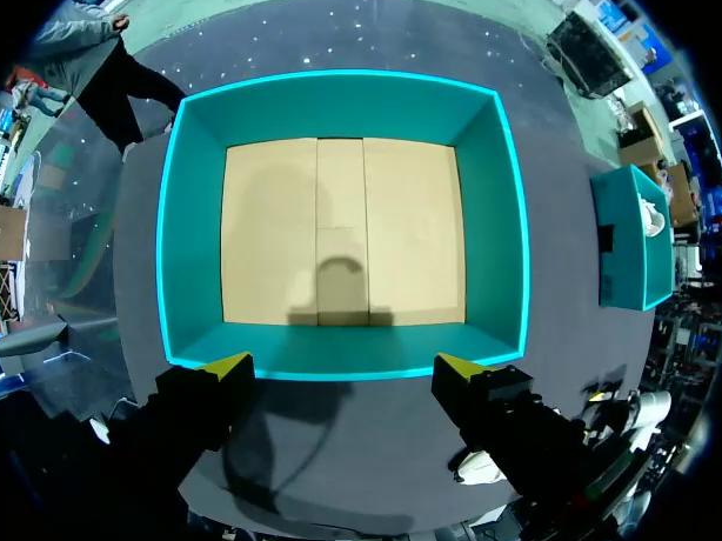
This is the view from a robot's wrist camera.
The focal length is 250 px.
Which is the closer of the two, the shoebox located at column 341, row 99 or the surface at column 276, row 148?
shoebox located at column 341, row 99

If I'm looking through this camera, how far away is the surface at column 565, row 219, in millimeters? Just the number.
360

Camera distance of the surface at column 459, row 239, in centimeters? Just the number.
34.2

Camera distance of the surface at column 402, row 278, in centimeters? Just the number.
33.6

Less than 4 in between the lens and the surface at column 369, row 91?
No

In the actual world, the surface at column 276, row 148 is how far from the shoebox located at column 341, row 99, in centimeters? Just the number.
13.1

